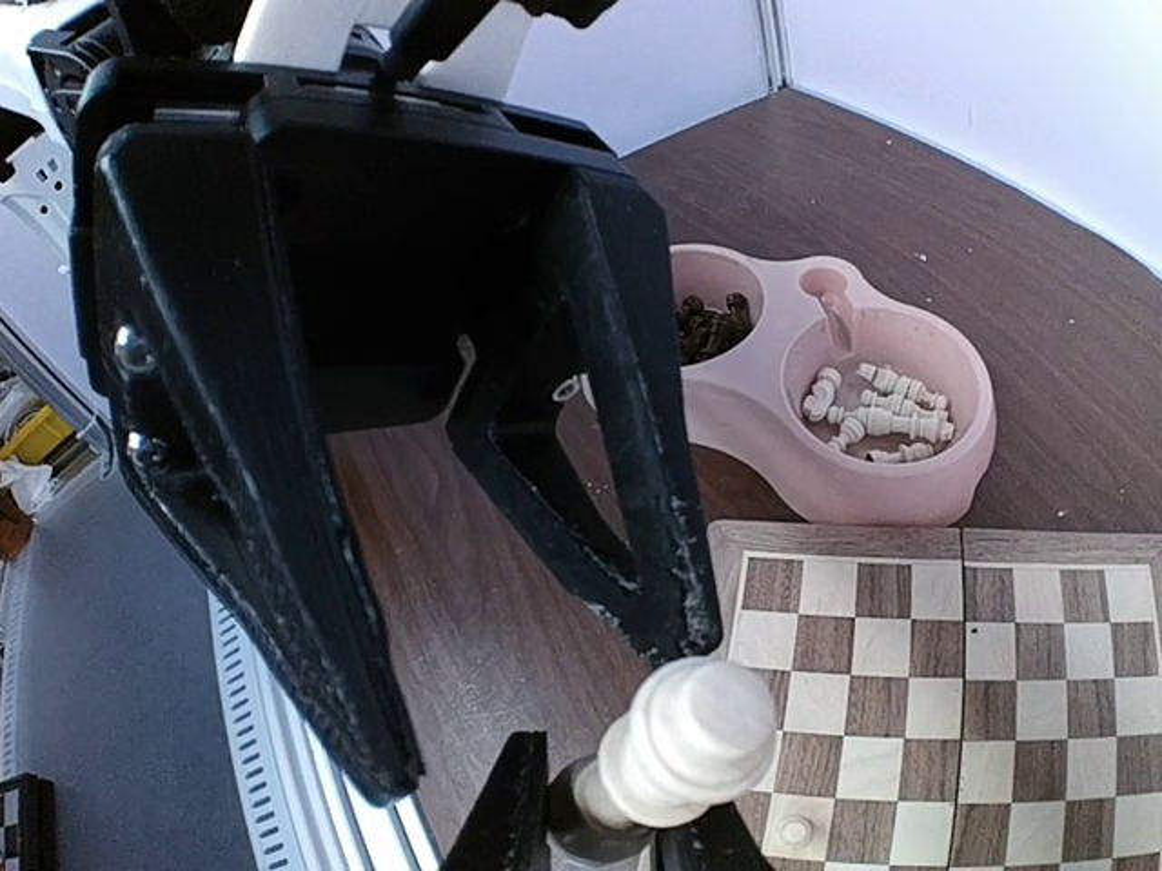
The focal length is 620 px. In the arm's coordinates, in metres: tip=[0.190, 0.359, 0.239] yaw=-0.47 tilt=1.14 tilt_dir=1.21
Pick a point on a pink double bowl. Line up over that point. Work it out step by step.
Pink double bowl: pixel (817, 316)
Where the gripper would land: (713, 827)
Offset right in the image ≈ 0.108 m
Offset up in the image ≈ 0.282 m
Image right, in the arm's axes = (cos(yaw), sin(yaw)) = (cos(-0.47), sin(-0.47)) = (0.892, -0.453)
Image up, in the arm's axes = (-sin(yaw), cos(yaw)) = (0.453, 0.892)
Move = offset right · image right + offset up · image up = 0.108 · (0.892, -0.453) + 0.282 · (0.453, 0.892) = (0.224, 0.203) m
Goal = tip + move = (0.190, 0.359) + (0.224, 0.203) = (0.414, 0.562) m
Length of the move = √(0.224² + 0.203²) = 0.302 m
Lined up before moving (within 0.02 m)? 0.302 ≥ 0.02, so no
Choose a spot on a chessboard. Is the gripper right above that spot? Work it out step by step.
Chessboard: pixel (966, 685)
Where the gripper would land: (713, 827)
Offset right in the image ≈ 0.133 m
Offset up in the image ≈ 0.045 m
Image right, in the arm's axes = (cos(yaw), sin(yaw)) = (cos(-0.47), sin(-0.47)) = (0.892, -0.453)
Image up, in the arm's axes = (-sin(yaw), cos(yaw)) = (0.453, 0.892)
Move = offset right · image right + offset up · image up = 0.133 · (0.892, -0.453) + 0.045 · (0.453, 0.892) = (0.139, -0.020) m
Goal = tip + move = (0.190, 0.359) + (0.139, -0.020) = (0.329, 0.339) m
Length of the move = √(0.139² + (-0.020)²) = 0.140 m
Lined up (within 0.02 m)? 0.140 ≥ 0.02, so no
